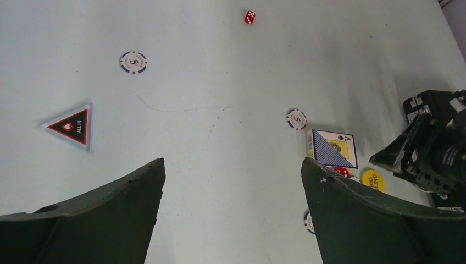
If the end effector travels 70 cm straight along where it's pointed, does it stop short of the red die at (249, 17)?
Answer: no
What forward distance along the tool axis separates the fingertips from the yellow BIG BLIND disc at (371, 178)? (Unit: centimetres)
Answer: 13.8 cm
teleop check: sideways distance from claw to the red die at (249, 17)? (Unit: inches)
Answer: right 1.3 in
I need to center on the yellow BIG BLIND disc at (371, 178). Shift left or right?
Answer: right
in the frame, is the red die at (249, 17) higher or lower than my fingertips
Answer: higher
